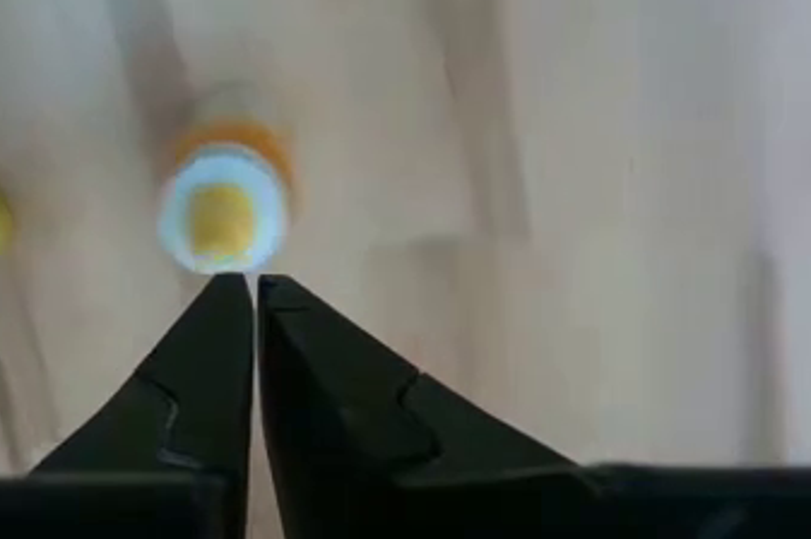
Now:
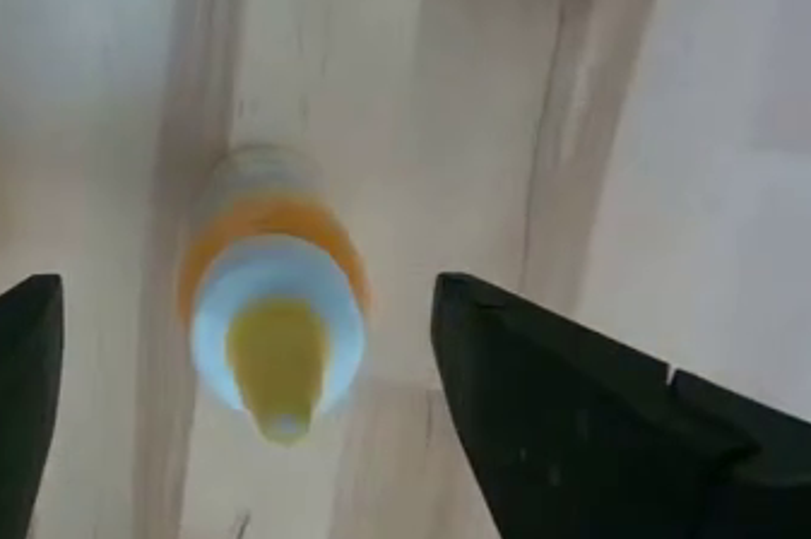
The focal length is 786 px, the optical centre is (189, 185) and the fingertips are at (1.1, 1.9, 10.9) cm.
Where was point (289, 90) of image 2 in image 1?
[224, 37]
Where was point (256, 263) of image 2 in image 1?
[193, 168]
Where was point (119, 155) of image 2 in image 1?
[108, 130]
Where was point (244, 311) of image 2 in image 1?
[186, 200]
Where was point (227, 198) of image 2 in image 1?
[186, 134]
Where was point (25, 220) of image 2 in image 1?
[55, 205]
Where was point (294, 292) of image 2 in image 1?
[221, 177]
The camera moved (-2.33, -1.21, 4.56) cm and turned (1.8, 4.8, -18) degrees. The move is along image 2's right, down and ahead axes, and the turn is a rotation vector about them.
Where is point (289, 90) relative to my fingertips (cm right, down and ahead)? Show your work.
In image 1: (224, 37)
Lens distortion: small
Without the rotation = (224, 37) rotated by (-1.8, -4.8, 18) degrees = (199, 70)
Parallax in x = 199 - 289 = -90 px
Pixels from centre = 199 - 189 = 10 px
Depth = (focal length · move right - pixels from centre · move ahead) / parallax = (786 · (-2.33) - 10 · 4.56) / (-90) = (-1831.38 - 45.6) / (-90) = -1876.98 / (-90) = 20.9 cm
Right of the camera = (x - centre x) · depth / focal length = (289 - 189) · 20.9 / 786 = 2.7 cm
Down from the camera = (y - centre y) · depth / focal length = (90 - 185) · 20.9 / 786 = -2.5 cm
From the fingertips = (right, down, depth) - fingertips = (2.7, -2.5, 20.9) - (1.1, 1.9, 10.9) = (1.6, -4.4, 10.0) cm
Between the fingers? no
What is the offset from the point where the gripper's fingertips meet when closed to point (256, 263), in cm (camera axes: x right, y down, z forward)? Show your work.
In image 1: (193, 168)
Lens distortion: small
Without the rotation = (193, 168) rotated by (-1.8, -4.8, 18) degrees = (129, 184)
Parallax in x = 129 - 256 = -127 px
Pixels from centre = 129 - 189 = -60 px
Depth = (focal length · move right - pixels from centre · move ahead) / parallax = (786 · (-2.33) - (-60) · 4.56) / (-127) = (-1831.38 - (-273.6)) / (-127) = -1557.78 / (-127) = 12.3 cm
Right of the camera = (x - centre x) · depth / focal length = (256 - 189) · 12.3 / 786 = 1.0 cm
Down from the camera = (y - centre y) · depth / focal length = (263 - 185) · 12.3 / 786 = 1.2 cm
From the fingertips = (right, down, depth) - fingertips = (1.0, 1.2, 12.3) - (1.1, 1.9, 10.9) = (-0.1, -0.7, 1.4) cm
Between the fingers? no
